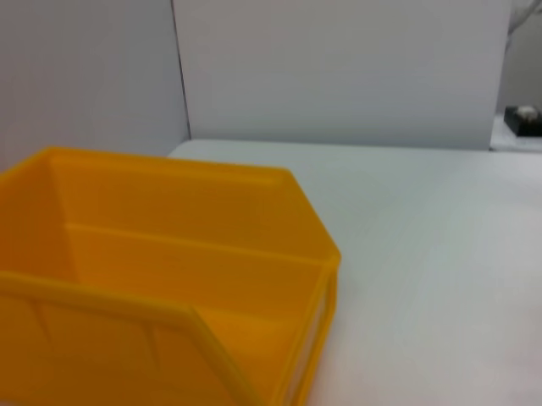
Estimate depth: the surface at x=395, y=392.
It's 31.5 cm away.

Guess how far the surface at x=282, y=265 is from the lens.
The surface at x=282, y=265 sits about 34.6 cm away.

How much extra depth does the surface at x=489, y=237 have over the surface at x=35, y=280?
My estimate is 21.9 cm.

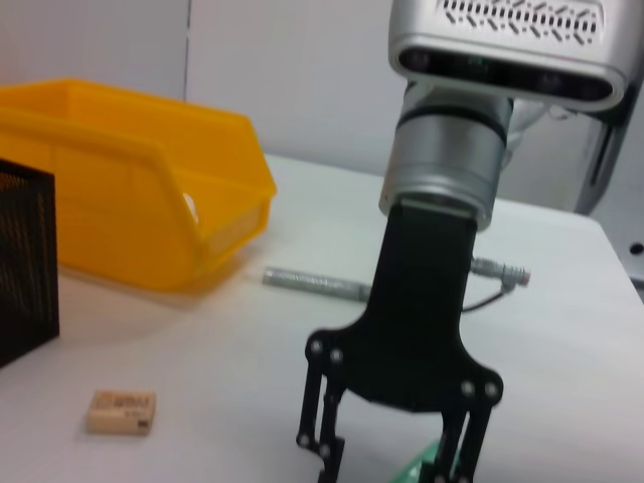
Estimate depth: the surface at x=191, y=130.
It's 54.1 cm away.

Guess how far the surface at x=32, y=191 is from the lens.
The surface at x=32, y=191 sits about 33.8 cm away.

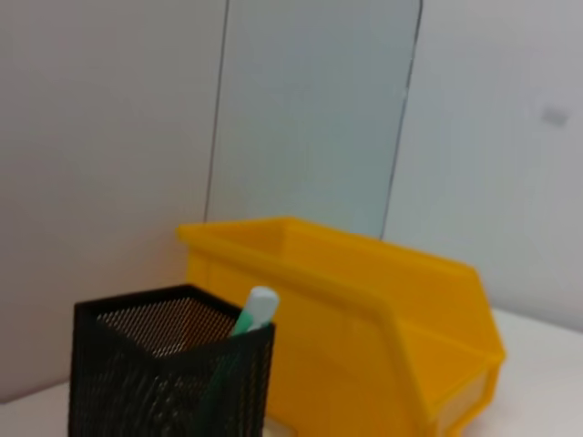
Estimate depth: the surface at x=282, y=144.
It's 57.1 cm away.

Guess how far the surface at x=133, y=214 is from the lens.
The surface at x=133, y=214 sits about 42.8 cm away.

